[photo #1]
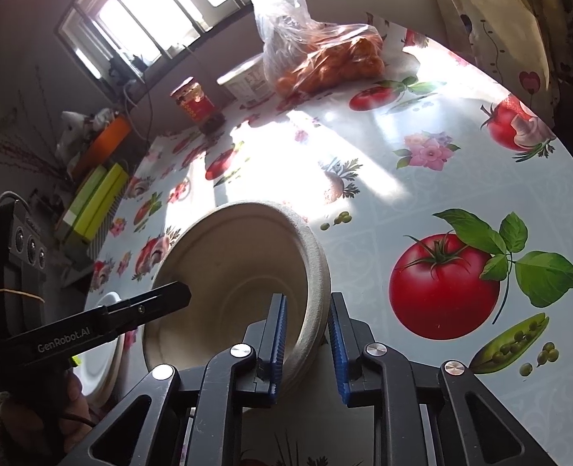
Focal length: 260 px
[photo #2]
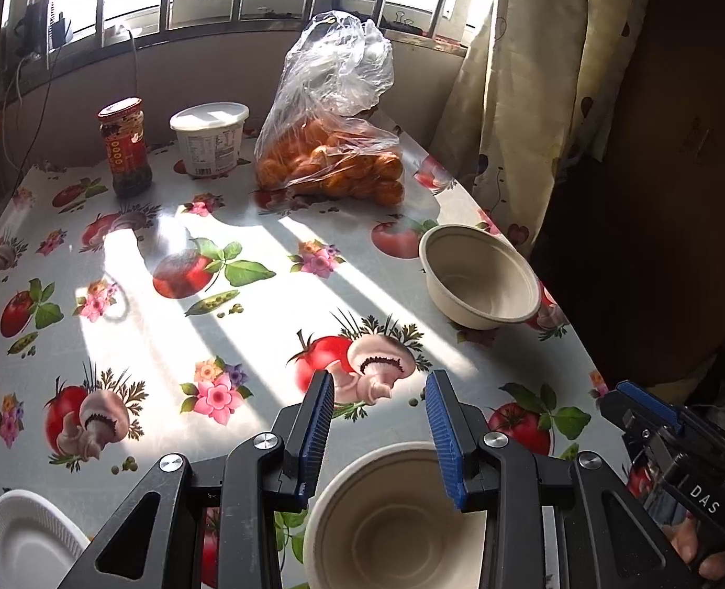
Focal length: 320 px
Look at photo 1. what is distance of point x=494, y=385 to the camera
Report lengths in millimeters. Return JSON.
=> {"value_mm": 79}
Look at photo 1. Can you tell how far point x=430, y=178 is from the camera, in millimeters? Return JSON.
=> {"value_mm": 172}
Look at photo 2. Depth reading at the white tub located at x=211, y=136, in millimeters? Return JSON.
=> {"value_mm": 363}
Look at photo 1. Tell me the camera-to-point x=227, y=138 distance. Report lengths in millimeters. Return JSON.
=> {"value_mm": 453}
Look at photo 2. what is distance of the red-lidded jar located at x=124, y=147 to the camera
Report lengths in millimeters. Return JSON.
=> {"value_mm": 308}
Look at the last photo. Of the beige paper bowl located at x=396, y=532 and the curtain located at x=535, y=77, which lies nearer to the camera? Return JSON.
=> {"value": "beige paper bowl"}
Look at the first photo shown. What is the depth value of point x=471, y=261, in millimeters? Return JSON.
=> {"value_mm": 123}
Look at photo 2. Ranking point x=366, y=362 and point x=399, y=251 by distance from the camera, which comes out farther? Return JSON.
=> {"value": "point x=399, y=251"}
